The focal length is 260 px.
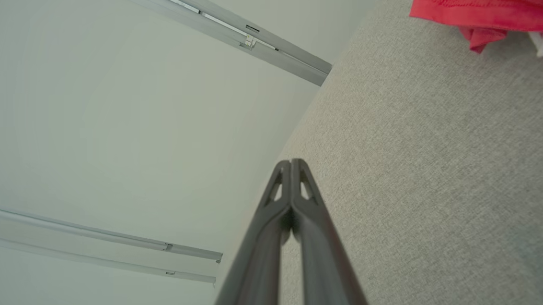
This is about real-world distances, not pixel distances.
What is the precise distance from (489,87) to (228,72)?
25.69 inches

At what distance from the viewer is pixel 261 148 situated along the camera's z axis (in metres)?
0.893

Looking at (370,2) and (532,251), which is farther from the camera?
(370,2)

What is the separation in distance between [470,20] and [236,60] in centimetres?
62.7

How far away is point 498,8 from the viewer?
12.7 cm

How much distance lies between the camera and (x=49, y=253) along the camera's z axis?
1051mm

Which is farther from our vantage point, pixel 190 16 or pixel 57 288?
pixel 57 288

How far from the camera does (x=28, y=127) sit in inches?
32.86

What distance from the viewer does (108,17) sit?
639 mm

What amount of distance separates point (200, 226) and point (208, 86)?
676 mm

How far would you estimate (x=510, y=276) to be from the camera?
0.122m

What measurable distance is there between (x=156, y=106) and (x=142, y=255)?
80.9 centimetres

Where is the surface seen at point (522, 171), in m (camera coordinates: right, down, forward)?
(0.134, 0.010, 0.128)

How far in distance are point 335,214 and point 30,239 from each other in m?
1.372

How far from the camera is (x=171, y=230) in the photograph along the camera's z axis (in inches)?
46.67

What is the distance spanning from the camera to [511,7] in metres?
0.121

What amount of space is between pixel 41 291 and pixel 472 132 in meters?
1.335

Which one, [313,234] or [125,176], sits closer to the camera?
[313,234]

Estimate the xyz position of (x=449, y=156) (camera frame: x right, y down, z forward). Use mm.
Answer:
(121, 3, 169)

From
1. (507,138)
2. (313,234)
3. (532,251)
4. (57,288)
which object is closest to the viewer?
(313,234)

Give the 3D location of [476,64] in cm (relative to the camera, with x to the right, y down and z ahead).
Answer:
(14.3, -6.1, 16.9)

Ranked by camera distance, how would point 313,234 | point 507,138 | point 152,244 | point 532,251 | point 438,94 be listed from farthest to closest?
point 152,244
point 438,94
point 507,138
point 532,251
point 313,234

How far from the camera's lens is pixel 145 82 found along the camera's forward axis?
29.26 inches
